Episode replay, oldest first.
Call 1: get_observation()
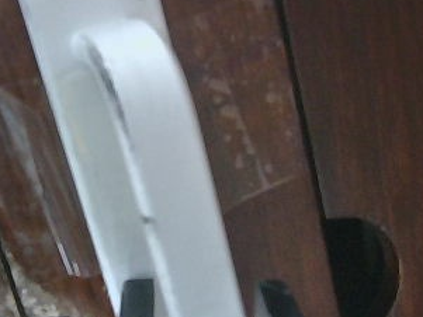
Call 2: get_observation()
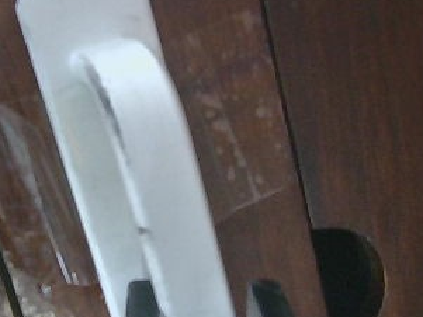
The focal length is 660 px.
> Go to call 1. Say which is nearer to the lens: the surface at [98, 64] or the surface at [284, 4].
The surface at [98, 64]
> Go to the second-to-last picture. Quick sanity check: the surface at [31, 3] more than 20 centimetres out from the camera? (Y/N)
N
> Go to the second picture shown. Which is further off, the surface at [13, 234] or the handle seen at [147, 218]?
The surface at [13, 234]
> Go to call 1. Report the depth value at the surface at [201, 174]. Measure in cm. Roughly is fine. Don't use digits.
Fifteen centimetres
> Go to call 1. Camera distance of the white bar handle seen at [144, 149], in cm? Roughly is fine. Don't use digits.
Fourteen centimetres
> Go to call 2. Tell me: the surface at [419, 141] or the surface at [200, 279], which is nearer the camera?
The surface at [200, 279]
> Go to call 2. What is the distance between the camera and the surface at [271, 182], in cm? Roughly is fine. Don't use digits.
Nineteen centimetres
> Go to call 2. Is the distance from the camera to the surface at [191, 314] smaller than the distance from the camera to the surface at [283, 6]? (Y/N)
Y
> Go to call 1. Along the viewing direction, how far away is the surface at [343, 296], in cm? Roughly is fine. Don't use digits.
Twenty centimetres
